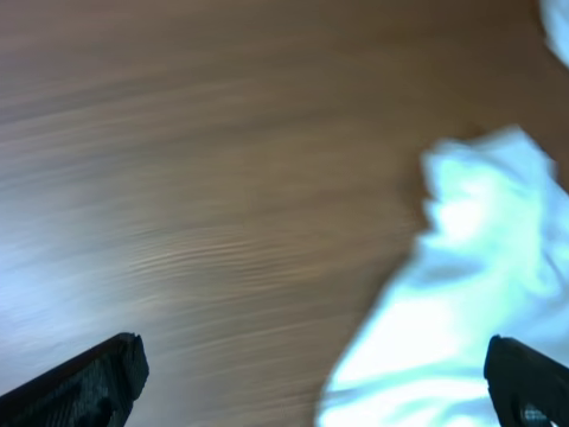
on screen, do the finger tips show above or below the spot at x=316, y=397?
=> above
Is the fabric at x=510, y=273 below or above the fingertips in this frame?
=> above
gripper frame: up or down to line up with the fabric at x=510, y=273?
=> down
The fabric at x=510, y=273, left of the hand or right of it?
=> right
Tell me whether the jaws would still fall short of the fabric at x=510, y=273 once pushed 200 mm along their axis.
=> nope
